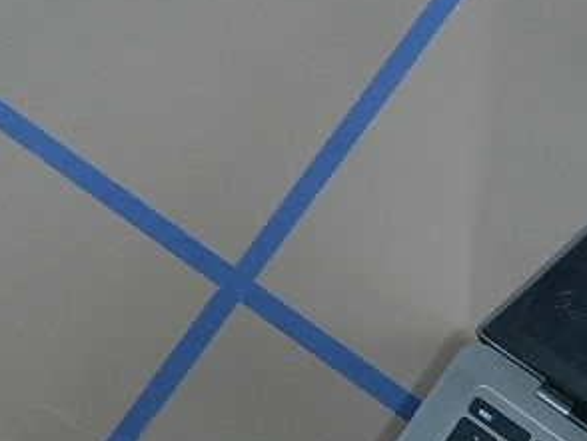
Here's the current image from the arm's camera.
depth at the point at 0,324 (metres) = 0.38
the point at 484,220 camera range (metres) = 0.38
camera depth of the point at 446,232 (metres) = 0.38
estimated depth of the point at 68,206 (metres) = 0.39
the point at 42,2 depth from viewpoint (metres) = 0.40
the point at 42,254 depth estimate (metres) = 0.38
